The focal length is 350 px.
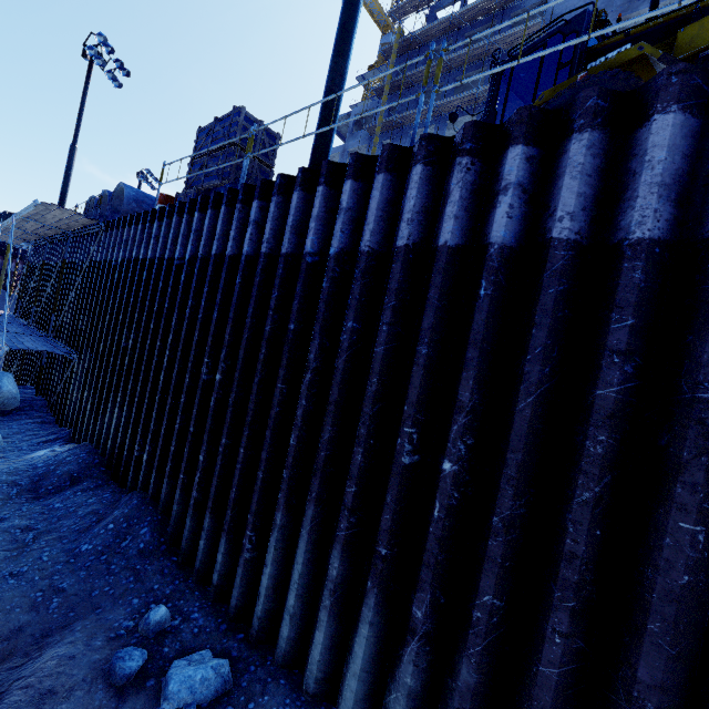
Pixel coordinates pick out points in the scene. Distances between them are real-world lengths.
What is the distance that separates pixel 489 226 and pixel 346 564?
3.67m

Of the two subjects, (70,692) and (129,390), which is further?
(129,390)

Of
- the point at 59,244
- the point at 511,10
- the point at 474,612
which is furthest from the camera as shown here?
the point at 511,10

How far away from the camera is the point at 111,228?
10445 millimetres

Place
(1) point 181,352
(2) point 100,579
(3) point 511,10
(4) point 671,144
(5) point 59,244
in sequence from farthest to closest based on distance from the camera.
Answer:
1. (3) point 511,10
2. (5) point 59,244
3. (1) point 181,352
4. (2) point 100,579
5. (4) point 671,144

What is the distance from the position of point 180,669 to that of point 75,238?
14.5 meters

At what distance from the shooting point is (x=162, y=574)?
212 inches

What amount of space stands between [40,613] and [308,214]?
6.45 metres

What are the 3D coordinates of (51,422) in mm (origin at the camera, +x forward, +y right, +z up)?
(11383, -9729, -2188)

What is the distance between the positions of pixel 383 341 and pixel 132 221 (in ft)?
30.0

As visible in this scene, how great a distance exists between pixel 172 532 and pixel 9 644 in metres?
2.08

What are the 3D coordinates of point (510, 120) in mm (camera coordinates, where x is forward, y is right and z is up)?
(3270, 1436, 2161)

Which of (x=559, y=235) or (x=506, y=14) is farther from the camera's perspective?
(x=506, y=14)

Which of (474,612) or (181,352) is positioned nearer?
(474,612)

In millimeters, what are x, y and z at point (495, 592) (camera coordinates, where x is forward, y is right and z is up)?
(2779, 1107, -1863)

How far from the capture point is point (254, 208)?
567 centimetres

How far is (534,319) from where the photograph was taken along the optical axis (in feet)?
9.36

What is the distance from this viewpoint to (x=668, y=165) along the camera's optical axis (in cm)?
246

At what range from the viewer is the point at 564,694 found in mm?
2461

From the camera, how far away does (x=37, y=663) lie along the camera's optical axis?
3941 millimetres

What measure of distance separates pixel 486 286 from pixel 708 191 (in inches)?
59.4

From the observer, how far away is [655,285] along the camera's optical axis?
247 cm

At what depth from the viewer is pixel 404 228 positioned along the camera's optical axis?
3.77 metres
